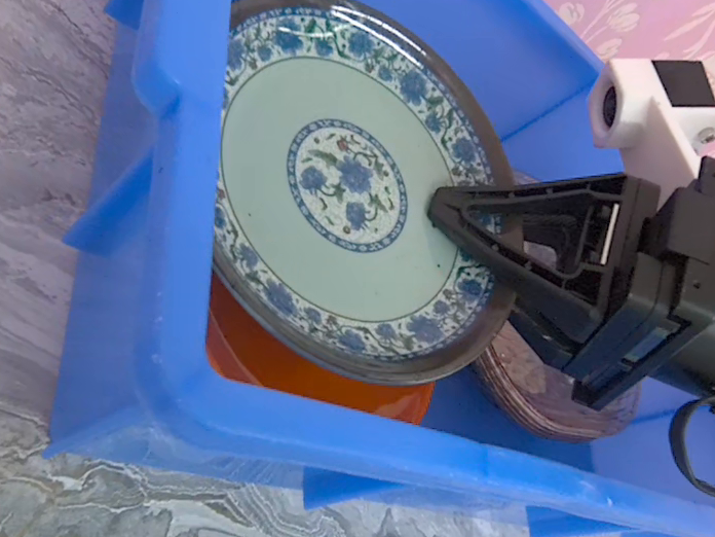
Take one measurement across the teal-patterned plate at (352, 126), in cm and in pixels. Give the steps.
Physical size ≈ 14.6 cm
Edge pixels: (353, 376), (383, 15)
Size in the image = √((383 − 353)² + (376 − 15)²) = 362 px
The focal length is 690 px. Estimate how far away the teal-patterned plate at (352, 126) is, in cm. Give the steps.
Depth = focal length × physical size / size in the image = 690 × 14.6 / 362 = 27.8 cm
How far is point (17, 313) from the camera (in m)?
0.221
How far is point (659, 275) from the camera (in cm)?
23.8
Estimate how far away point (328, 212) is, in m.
0.262
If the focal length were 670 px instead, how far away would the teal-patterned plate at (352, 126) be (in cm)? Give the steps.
Depth = focal length × physical size / size in the image = 670 × 14.6 / 362 = 27.0 cm
